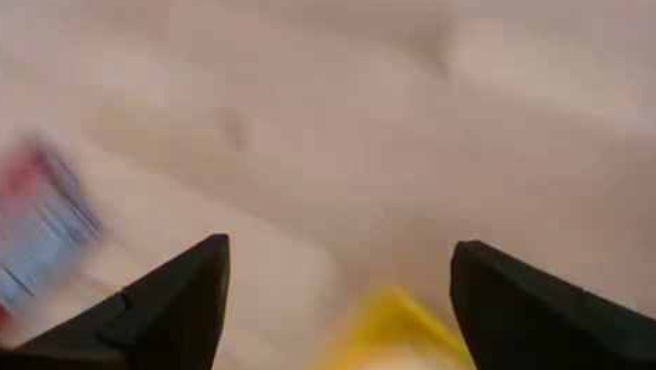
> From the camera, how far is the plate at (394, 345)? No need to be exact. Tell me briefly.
Its depth is about 0.29 m.
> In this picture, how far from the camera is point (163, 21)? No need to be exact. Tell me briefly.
It's roughly 0.34 m from the lens.
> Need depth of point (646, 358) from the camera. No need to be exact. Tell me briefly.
Approximately 0.06 m.
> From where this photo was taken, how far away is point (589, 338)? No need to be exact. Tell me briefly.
Point (589, 338) sits about 0.06 m away.
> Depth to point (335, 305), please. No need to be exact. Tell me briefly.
The depth is 0.31 m.
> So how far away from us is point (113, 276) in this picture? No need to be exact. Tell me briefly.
Maybe 0.34 m.
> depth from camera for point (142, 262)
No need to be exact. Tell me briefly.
I'd say 0.34 m.
